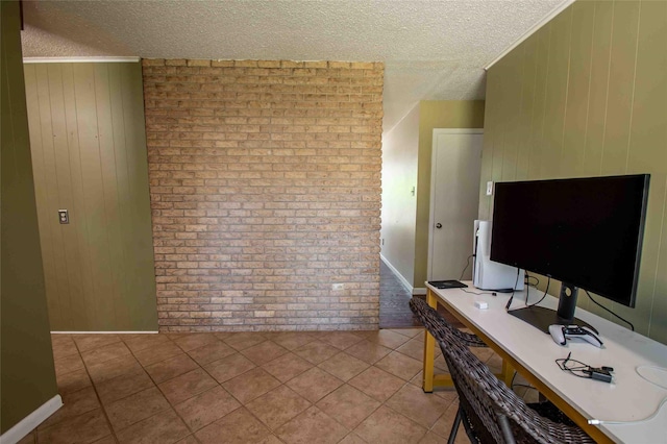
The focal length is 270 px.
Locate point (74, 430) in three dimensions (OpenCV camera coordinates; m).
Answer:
(-1.54, 1.24, 1.59)

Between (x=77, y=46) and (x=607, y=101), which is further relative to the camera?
(x=77, y=46)

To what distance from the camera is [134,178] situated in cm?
262

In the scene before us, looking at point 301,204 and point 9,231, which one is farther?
point 301,204

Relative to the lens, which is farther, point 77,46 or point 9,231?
point 77,46

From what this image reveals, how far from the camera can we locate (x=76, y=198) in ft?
8.52

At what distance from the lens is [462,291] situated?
69.0 inches

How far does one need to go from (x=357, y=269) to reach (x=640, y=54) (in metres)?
2.33

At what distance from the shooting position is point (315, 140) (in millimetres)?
2660

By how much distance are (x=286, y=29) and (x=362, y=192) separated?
1508mm

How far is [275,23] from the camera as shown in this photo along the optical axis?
2.03 metres

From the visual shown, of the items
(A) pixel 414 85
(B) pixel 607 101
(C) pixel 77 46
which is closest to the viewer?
(B) pixel 607 101

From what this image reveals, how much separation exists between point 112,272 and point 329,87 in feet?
9.36

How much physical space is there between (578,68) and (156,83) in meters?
3.37

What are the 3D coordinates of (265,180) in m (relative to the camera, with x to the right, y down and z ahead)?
(-0.68, -0.41, 2.67)

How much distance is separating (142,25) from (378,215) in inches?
98.6

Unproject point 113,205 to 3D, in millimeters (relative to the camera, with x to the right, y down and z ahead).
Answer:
(-2163, -158, 2621)

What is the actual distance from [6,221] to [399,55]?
308 cm

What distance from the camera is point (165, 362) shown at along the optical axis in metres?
2.26

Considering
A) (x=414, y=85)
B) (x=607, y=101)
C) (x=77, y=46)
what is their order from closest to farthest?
(x=607, y=101), (x=77, y=46), (x=414, y=85)

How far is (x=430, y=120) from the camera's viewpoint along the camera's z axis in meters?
3.63

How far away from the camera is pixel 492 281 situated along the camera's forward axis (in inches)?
68.7

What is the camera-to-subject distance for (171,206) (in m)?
2.66
